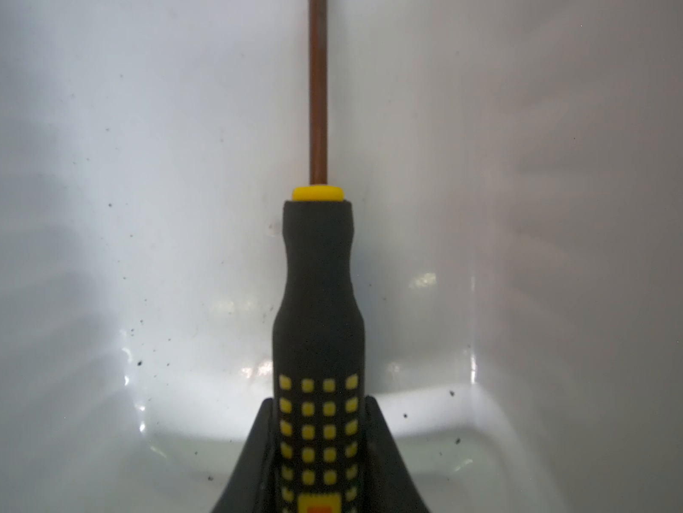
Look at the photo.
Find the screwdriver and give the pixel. <320, 289>
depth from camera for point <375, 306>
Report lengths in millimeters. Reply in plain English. I'd say 104 mm.
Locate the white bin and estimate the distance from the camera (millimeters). <81, 199>, 95 mm
